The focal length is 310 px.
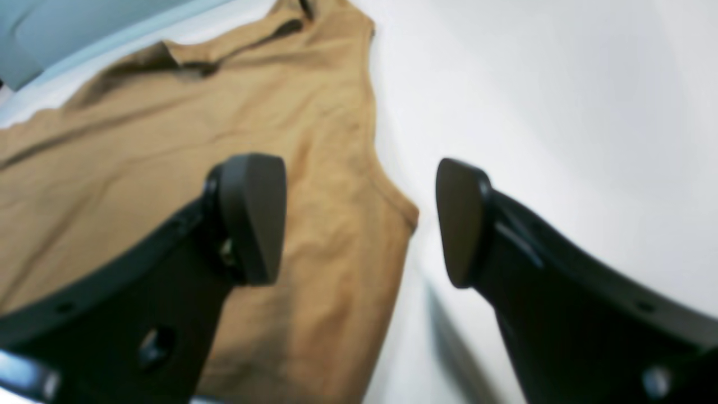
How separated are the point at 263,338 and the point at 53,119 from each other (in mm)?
445

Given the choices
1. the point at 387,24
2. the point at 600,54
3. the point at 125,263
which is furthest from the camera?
the point at 387,24

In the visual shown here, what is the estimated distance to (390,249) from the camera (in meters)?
0.15

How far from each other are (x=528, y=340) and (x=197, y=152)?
25.8 centimetres

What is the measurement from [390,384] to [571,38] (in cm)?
24.4

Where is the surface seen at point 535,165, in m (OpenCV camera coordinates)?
(0.092, -0.019, 0.160)

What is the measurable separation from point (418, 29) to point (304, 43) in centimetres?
10.9

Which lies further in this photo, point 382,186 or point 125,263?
point 382,186

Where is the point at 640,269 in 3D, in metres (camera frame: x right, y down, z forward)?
(0.111, 0.026, 0.120)

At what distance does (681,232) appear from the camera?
4.85 inches

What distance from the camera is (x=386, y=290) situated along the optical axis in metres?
0.14

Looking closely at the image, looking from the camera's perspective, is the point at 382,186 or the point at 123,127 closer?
the point at 382,186

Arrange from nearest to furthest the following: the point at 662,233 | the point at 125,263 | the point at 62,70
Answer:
the point at 125,263, the point at 662,233, the point at 62,70

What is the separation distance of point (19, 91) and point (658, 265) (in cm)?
85.1

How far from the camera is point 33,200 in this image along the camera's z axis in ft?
0.93

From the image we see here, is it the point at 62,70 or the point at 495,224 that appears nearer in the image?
the point at 495,224

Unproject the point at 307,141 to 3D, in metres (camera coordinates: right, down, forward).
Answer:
(-0.037, -0.043, 0.217)

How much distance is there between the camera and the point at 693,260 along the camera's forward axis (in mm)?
117

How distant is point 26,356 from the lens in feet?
0.14

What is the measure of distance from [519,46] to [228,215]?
23.4 cm

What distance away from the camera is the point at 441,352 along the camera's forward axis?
12.3 centimetres

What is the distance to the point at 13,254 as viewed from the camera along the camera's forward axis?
0.804 ft

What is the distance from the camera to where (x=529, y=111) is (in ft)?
0.60
